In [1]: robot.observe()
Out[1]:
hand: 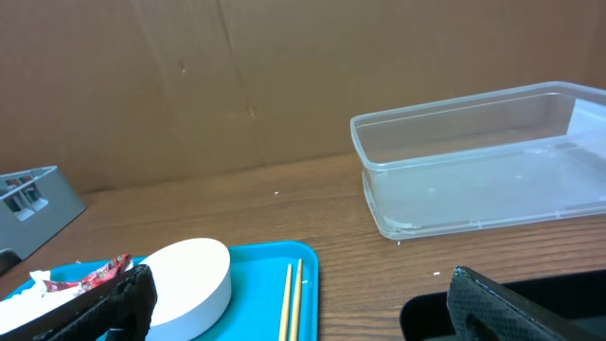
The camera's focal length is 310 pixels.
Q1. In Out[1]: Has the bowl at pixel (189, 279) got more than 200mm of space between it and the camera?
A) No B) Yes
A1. B) Yes

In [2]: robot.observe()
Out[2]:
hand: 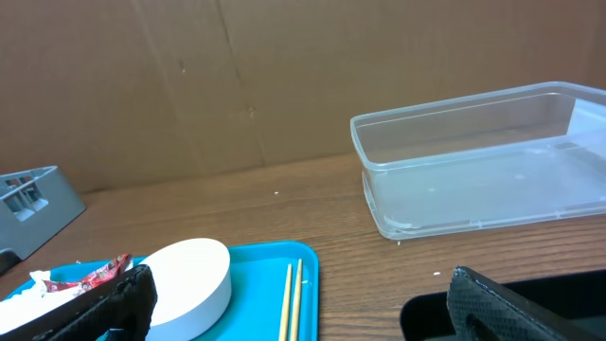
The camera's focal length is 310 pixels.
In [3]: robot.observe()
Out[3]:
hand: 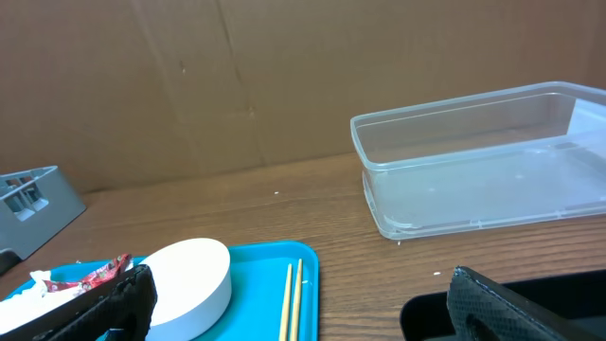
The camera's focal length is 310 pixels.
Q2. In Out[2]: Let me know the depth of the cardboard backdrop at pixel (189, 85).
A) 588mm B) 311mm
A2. A) 588mm

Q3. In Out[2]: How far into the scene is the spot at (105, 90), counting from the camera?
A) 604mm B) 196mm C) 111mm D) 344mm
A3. A) 604mm

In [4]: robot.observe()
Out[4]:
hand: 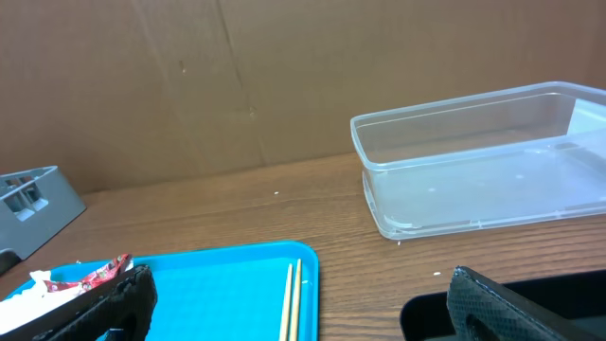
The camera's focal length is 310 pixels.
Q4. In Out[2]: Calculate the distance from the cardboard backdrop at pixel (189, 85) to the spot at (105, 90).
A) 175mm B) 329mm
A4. A) 175mm

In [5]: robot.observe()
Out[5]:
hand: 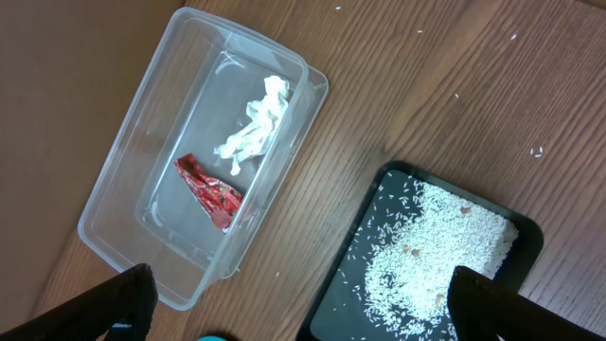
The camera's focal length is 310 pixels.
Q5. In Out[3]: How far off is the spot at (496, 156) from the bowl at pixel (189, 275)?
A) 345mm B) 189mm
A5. A) 345mm

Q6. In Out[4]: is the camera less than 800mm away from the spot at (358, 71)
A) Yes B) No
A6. A) Yes

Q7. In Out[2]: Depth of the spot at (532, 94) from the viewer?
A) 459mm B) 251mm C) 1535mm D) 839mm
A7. A) 459mm

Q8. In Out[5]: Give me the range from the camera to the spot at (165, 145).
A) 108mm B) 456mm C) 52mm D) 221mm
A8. B) 456mm

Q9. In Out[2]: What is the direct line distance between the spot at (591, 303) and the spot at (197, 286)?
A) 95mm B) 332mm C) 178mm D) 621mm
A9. B) 332mm

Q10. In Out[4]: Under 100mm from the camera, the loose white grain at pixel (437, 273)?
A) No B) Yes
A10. A) No

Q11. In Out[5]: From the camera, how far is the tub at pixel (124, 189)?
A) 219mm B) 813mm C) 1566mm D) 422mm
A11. D) 422mm

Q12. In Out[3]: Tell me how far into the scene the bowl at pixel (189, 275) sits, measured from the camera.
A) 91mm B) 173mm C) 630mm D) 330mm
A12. D) 330mm

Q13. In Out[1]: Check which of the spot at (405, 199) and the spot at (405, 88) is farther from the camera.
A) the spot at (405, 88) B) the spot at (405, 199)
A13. A) the spot at (405, 88)

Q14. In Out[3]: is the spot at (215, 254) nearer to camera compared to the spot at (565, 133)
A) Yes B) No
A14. A) Yes

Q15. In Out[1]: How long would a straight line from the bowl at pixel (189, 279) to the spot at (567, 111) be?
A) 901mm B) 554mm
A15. B) 554mm

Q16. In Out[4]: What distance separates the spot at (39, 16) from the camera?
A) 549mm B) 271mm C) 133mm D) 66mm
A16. A) 549mm

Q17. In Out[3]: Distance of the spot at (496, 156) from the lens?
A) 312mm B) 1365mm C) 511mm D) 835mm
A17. A) 312mm

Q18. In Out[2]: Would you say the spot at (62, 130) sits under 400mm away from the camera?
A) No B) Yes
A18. A) No

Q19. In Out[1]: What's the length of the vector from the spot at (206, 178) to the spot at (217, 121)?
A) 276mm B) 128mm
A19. B) 128mm

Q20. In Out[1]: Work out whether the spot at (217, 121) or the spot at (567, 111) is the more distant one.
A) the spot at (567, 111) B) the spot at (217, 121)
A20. B) the spot at (217, 121)

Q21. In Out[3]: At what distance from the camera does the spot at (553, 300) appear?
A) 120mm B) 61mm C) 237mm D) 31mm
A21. C) 237mm

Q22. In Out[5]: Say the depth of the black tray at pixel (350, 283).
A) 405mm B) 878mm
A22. A) 405mm

